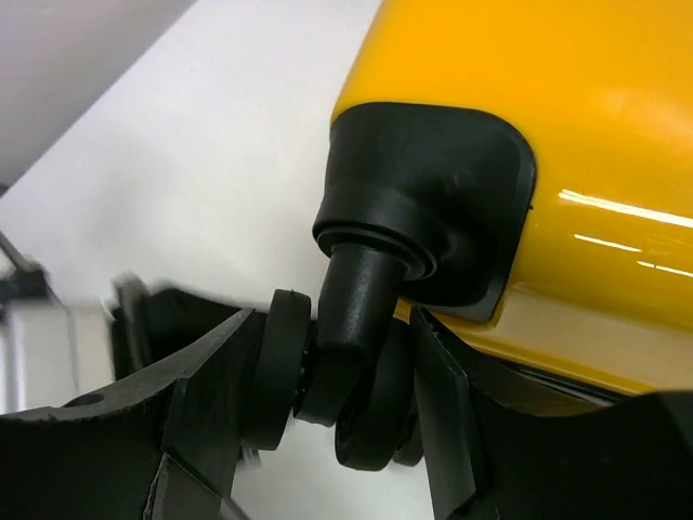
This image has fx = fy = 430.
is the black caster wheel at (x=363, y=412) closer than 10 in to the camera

Yes

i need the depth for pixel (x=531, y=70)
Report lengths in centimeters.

11.9 cm

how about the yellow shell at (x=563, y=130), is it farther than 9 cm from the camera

Yes

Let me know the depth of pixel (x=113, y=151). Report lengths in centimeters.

53.8 cm

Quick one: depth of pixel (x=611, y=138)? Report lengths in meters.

0.114 m

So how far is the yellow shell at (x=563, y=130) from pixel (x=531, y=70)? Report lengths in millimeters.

20 mm

